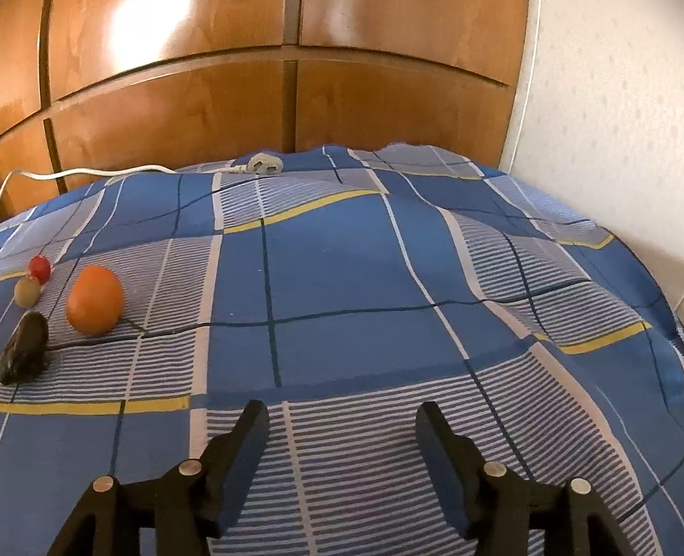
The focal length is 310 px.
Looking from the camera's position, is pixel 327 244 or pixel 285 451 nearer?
pixel 285 451

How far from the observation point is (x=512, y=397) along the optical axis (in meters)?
0.126

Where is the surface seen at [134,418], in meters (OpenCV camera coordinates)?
(-0.093, 0.058, 0.106)

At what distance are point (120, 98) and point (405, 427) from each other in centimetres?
50.7

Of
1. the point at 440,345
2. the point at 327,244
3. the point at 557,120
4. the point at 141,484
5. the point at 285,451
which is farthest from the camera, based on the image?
the point at 557,120

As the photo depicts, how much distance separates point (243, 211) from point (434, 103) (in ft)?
1.215

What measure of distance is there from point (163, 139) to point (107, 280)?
0.329 meters

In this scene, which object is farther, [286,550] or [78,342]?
[78,342]

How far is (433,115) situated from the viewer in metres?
0.445

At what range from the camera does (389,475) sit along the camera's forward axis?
98 millimetres

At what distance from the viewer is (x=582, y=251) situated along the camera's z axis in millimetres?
277

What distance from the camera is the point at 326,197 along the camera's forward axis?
0.773ft

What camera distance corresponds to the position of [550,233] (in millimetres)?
299

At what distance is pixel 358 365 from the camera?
0.142m

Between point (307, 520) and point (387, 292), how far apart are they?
0.134 metres

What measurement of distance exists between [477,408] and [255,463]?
9.9 cm

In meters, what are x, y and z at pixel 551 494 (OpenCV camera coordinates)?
(0.058, 0.056, 0.055)

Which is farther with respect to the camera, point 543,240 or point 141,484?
point 543,240

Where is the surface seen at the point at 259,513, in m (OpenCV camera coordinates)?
(-0.029, 0.079, 0.082)

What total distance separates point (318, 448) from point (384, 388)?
0.042 m

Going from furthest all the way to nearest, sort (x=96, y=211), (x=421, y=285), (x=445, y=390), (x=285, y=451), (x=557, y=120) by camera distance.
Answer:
(x=557, y=120) > (x=96, y=211) > (x=421, y=285) > (x=445, y=390) > (x=285, y=451)

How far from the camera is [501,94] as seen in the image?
43.7 cm

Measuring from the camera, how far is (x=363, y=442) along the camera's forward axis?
4.32 inches
